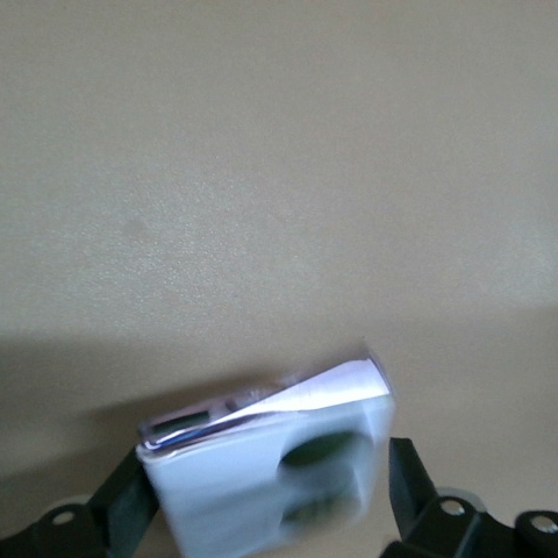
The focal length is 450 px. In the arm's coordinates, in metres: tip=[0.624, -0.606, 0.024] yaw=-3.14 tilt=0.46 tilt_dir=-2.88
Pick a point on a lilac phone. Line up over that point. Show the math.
Lilac phone: pixel (266, 465)
Where the gripper would land: (276, 454)
Gap right in the picture ≈ -0.011 m
Gap up in the picture ≈ 0.004 m
Picture right, in the arm's axes = (cos(yaw), sin(yaw)) = (cos(-3.14), sin(-3.14)) = (-1.000, -0.002)
Picture up, in the arm's axes = (-sin(yaw), cos(yaw)) = (0.002, -1.000)
Move = gap right · picture right + gap up · picture up = -0.011 · (-1.000, -0.002) + 0.004 · (0.002, -1.000) = (0.011, -0.004) m
New position = tip + move = (0.624, -0.606) + (0.011, -0.004) = (0.635, -0.610) m
Distance to move = √(0.011² + (-0.004)²) = 0.012 m
Lined up before moving (within 0.02 m)? 0.012 < 0.02, so yes
